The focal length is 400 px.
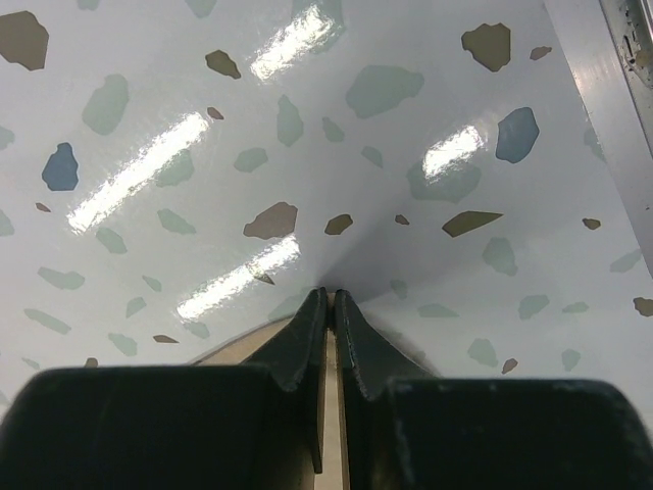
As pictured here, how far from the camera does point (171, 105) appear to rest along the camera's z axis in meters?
0.119

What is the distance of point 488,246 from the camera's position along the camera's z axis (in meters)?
0.136

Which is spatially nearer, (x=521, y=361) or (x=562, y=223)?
(x=562, y=223)

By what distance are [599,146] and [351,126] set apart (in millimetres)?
73

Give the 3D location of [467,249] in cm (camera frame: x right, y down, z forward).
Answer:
(4.5, -0.1, 13.7)

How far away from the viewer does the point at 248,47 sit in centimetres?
11.0

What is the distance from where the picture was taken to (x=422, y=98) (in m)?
0.113

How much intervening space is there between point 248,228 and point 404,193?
5.4 cm

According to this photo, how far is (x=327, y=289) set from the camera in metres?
0.150

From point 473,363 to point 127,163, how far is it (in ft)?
0.489

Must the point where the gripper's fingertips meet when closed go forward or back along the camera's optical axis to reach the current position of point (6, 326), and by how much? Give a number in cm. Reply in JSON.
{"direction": "forward", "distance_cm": 2.3}

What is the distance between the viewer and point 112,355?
17.7 cm

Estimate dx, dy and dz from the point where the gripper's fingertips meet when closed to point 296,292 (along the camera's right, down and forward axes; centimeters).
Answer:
(-1.3, -0.2, 0.2)

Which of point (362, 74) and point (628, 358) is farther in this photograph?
point (628, 358)

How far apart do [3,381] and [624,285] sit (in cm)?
27.2

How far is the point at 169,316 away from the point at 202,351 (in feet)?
0.070

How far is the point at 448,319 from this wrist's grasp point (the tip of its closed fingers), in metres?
0.045

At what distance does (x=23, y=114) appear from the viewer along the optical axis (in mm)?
124

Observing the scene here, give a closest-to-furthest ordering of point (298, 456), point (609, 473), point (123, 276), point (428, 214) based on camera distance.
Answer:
1. point (609, 473)
2. point (298, 456)
3. point (428, 214)
4. point (123, 276)

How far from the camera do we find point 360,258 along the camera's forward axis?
0.466 feet

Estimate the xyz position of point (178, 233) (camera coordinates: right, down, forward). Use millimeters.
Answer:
(-56, -6, 142)

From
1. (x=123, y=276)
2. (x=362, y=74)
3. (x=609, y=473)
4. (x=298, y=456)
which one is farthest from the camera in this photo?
(x=123, y=276)

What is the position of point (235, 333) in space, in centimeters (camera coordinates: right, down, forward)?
(-4.1, 3.3, 16.4)

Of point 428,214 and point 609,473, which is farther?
point 428,214

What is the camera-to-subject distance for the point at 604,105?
0.111 meters

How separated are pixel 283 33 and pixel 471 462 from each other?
0.111m

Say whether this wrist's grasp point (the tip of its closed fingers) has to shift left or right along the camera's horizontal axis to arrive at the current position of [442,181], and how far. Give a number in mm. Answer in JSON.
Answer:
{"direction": "right", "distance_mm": 35}
